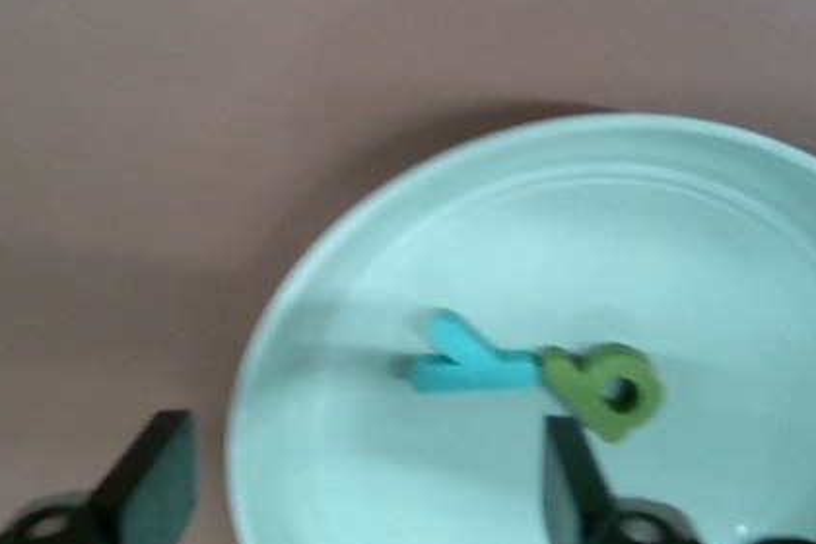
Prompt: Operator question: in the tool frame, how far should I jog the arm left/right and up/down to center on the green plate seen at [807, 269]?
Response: 11.3 cm right; 3.0 cm up

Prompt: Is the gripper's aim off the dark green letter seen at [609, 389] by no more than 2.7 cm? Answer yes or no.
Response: no

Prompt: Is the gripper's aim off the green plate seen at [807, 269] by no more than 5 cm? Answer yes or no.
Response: no

